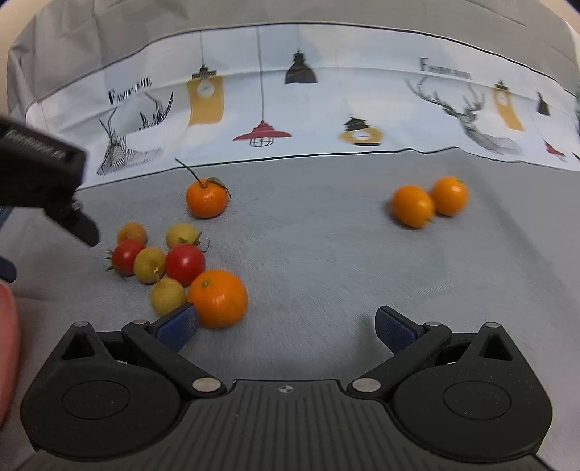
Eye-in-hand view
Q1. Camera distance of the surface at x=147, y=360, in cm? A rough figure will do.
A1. 7 cm

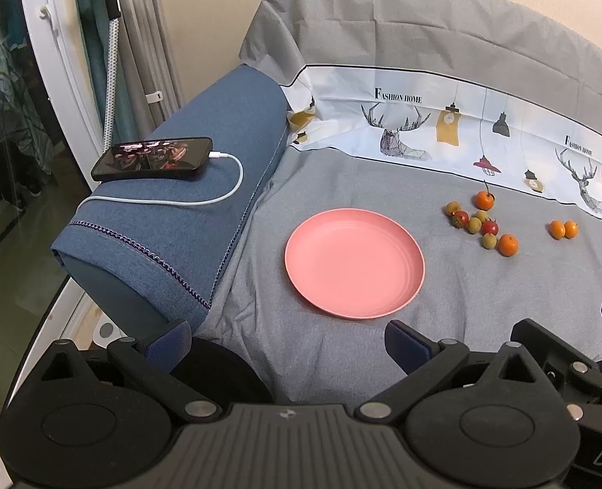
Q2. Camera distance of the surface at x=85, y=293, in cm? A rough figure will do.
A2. 91 cm

